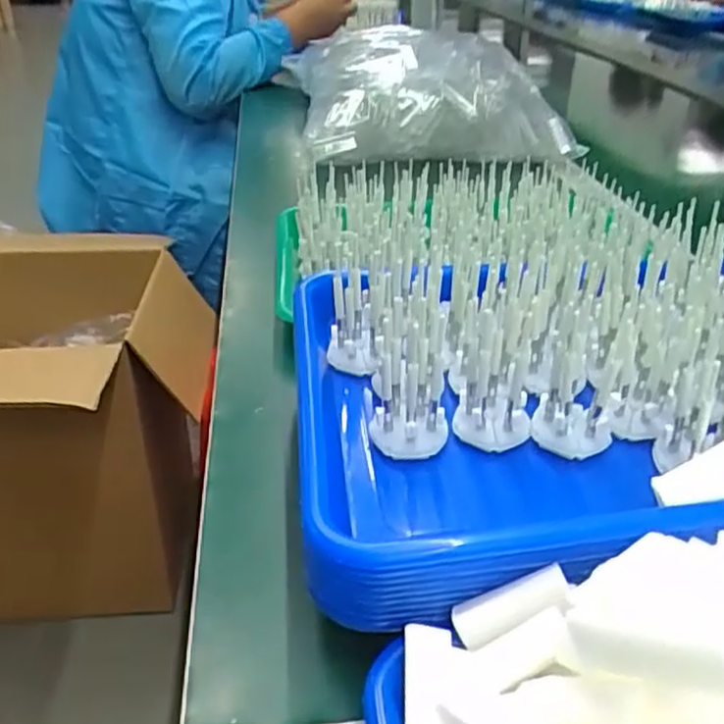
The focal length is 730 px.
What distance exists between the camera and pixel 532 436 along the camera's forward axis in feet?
1.196

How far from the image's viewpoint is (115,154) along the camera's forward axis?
1.395m

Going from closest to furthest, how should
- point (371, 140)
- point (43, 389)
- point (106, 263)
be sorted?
point (43, 389) < point (371, 140) < point (106, 263)

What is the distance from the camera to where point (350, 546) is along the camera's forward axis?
0.930 ft

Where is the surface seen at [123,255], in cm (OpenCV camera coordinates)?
(-41.3, -18.4, 126.0)

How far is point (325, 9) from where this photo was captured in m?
1.528

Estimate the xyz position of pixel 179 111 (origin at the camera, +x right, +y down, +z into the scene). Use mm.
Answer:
(-337, -462, 1342)

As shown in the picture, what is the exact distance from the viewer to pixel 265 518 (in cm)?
43.2

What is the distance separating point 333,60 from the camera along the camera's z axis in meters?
1.042

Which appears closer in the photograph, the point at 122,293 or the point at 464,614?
the point at 464,614

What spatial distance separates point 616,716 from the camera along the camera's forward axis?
210 millimetres

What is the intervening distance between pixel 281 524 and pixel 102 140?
118.3cm

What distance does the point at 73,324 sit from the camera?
53.99 inches

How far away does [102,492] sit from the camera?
114.0cm

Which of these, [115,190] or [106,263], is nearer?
[106,263]

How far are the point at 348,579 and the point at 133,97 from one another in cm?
126.5

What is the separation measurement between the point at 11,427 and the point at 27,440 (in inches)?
1.31

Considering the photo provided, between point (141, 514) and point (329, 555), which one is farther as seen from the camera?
point (141, 514)

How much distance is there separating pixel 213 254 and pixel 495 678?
1325mm

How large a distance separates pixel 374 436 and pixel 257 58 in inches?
47.42

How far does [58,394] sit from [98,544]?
18.06 inches

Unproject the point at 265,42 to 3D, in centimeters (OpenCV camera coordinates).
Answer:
(-17.9, -59.3, 135.1)

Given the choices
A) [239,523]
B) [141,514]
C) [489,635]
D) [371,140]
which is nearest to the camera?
[489,635]
